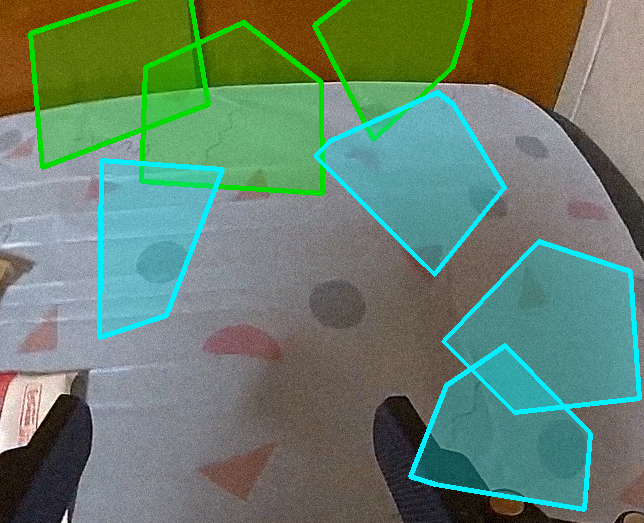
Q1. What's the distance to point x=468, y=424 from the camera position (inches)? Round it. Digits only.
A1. 9

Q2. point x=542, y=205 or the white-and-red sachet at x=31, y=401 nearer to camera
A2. white-and-red sachet at x=31, y=401

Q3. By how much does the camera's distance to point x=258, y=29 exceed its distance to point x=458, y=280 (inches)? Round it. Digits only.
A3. 4

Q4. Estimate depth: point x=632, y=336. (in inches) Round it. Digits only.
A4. 11

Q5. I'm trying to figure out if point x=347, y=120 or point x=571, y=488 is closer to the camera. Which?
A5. point x=571, y=488

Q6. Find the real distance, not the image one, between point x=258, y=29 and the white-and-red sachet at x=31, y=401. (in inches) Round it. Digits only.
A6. 13

